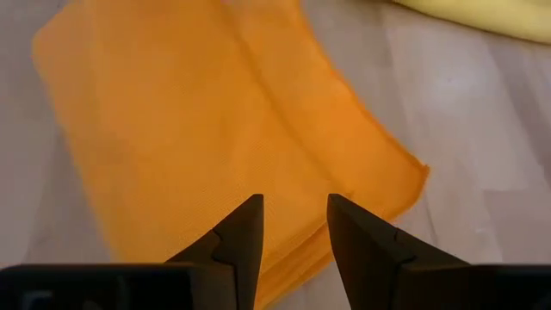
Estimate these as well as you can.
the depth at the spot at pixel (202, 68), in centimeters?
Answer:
19.6 centimeters, roughly.
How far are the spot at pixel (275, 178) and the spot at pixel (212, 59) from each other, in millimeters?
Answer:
Just about 98 millimeters.
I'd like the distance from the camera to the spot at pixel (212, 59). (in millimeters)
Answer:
Depth: 200 millimeters.
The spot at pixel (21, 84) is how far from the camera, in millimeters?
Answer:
169 millimeters or so.
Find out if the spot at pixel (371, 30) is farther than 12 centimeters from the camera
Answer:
Yes.
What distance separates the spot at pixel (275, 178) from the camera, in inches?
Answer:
6.8 inches or so.
